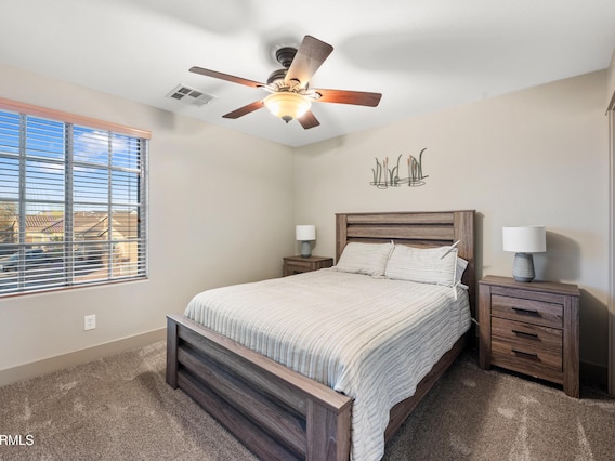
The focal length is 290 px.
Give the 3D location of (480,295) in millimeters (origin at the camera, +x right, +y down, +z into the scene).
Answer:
(1472, 559, 2508)

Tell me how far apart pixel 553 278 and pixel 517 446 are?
153 cm

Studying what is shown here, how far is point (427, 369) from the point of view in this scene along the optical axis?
5.91 ft

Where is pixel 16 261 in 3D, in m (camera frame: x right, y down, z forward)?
(-2.33, 0.25, 2.29)

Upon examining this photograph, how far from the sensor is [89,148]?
2.65m

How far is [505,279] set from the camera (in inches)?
101

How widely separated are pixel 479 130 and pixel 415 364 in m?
2.41

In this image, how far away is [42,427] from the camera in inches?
67.9

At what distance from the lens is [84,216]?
104 inches

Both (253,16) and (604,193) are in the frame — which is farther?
(604,193)

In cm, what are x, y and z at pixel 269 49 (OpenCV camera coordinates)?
(-27, -127, 204)

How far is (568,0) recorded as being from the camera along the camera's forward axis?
1628 mm

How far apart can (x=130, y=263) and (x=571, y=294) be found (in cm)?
377

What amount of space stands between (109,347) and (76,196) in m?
1.43

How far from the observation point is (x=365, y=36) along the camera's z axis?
6.30 ft

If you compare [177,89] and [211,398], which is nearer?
[211,398]

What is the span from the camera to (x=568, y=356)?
2.10 metres

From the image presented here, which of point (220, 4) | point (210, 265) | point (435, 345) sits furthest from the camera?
point (210, 265)

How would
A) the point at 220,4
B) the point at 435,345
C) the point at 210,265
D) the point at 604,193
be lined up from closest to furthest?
the point at 220,4 → the point at 435,345 → the point at 604,193 → the point at 210,265

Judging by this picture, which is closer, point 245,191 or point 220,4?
point 220,4

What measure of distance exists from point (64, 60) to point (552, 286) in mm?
4115

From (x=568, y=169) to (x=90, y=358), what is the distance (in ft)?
14.6

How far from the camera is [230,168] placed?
12.2 ft
